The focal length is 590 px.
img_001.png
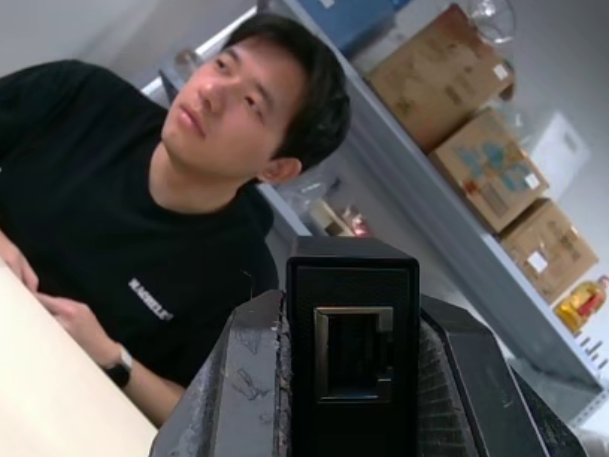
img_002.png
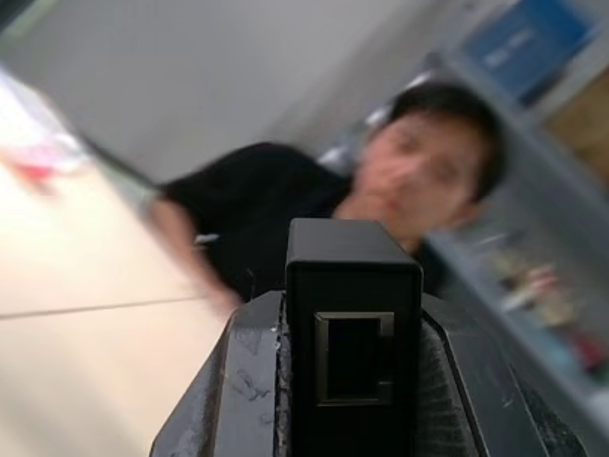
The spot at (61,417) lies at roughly twenty-nine centimetres from the camera.
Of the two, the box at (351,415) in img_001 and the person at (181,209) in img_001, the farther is the person.
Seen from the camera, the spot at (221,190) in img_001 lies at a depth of eighty-six centimetres.
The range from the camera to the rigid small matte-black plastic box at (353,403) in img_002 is eight centimetres.
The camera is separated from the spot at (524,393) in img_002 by seven centimetres.
